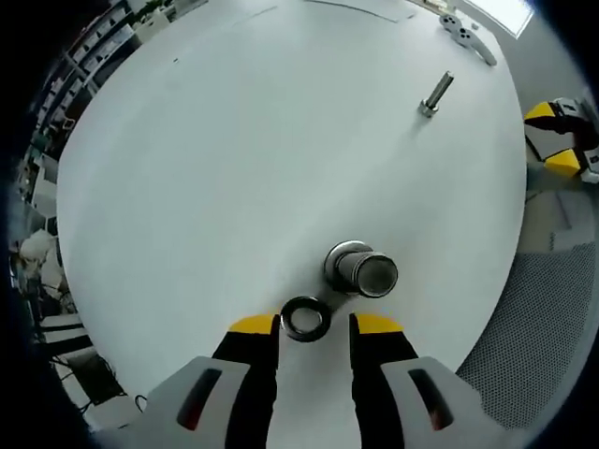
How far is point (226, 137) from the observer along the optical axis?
15.8cm

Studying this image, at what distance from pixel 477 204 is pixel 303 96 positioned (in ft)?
0.664

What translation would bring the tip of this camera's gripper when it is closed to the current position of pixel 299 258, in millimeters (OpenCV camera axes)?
(-6, -28, 17)

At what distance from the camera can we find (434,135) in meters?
0.155

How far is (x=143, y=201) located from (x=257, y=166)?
13.5 cm

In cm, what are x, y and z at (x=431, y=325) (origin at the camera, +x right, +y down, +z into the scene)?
(10.2, 8.3, 13.0)

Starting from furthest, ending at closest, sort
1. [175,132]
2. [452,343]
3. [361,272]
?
1. [175,132]
2. [452,343]
3. [361,272]

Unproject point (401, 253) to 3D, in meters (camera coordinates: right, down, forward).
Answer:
(0.069, 0.020, 0.140)

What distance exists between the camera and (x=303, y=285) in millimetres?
138

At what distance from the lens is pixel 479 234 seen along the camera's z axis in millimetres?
140

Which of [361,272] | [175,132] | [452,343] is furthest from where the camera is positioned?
[175,132]

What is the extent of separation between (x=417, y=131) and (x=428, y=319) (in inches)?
6.74

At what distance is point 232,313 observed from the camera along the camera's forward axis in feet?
0.444

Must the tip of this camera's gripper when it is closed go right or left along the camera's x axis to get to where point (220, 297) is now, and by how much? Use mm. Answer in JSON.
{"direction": "left", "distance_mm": 69}

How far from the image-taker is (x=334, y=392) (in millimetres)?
123

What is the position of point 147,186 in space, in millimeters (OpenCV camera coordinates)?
(-174, -44, 154)

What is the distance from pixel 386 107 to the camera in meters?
0.160

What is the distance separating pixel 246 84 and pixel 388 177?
0.590 feet

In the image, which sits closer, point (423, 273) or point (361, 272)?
point (361, 272)

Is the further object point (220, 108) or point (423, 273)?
point (220, 108)

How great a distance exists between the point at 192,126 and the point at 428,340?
0.307 m

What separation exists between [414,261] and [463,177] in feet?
0.341

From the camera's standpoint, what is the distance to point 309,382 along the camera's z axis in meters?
0.125

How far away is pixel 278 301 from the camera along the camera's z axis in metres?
0.136

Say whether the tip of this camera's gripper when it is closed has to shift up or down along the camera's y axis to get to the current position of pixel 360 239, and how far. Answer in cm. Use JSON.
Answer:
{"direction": "up", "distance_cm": 4.2}

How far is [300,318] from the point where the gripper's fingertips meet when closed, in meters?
0.019

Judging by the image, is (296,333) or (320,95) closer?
(296,333)
